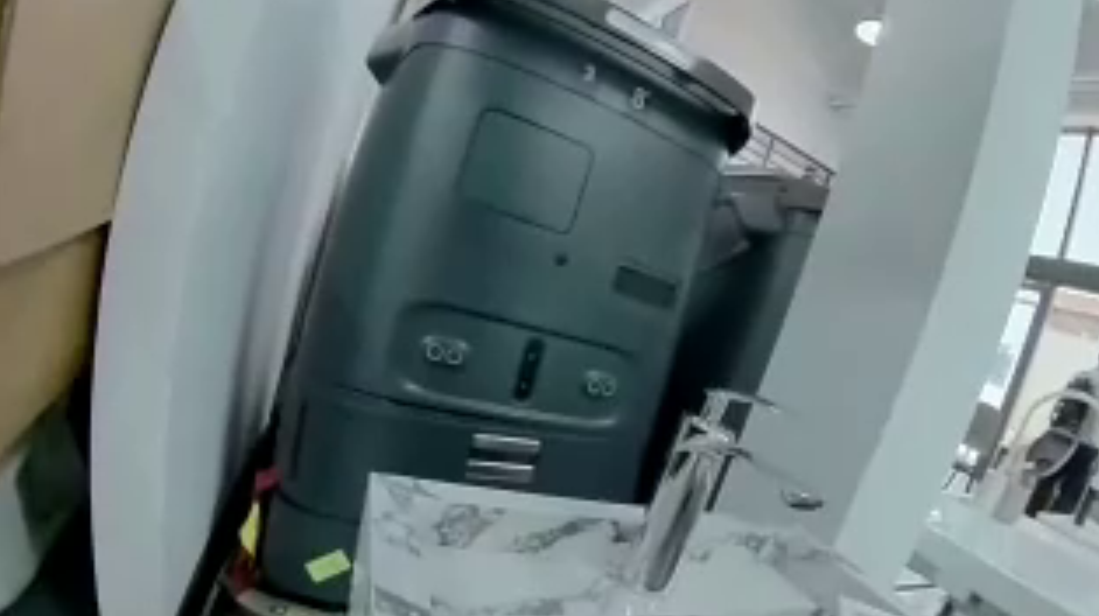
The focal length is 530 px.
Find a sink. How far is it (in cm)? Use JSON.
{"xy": [512, 537], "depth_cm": 39.9}
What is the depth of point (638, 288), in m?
0.759
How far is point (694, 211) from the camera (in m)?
0.780
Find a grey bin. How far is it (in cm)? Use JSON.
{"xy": [533, 271], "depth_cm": 67.2}
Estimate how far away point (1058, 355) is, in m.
4.596
